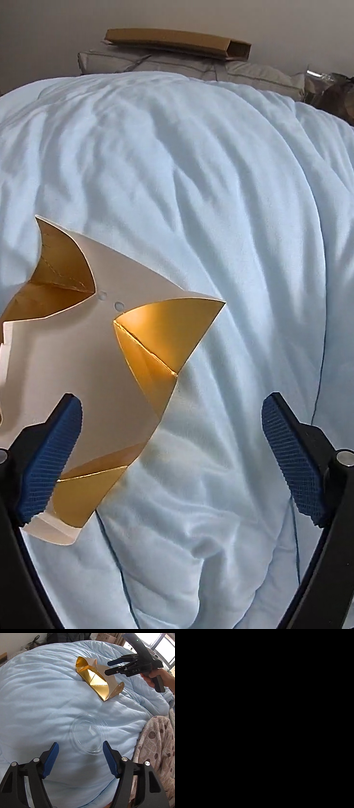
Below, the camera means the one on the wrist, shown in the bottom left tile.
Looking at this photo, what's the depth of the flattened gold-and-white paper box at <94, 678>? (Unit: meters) 0.181m.
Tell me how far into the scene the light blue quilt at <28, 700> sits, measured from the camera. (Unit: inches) 4.5in.
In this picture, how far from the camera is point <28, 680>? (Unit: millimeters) 125mm.
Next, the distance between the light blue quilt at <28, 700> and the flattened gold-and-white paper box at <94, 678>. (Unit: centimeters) 15.1cm.
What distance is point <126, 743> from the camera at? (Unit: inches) 7.3in.
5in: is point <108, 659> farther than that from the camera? Yes.
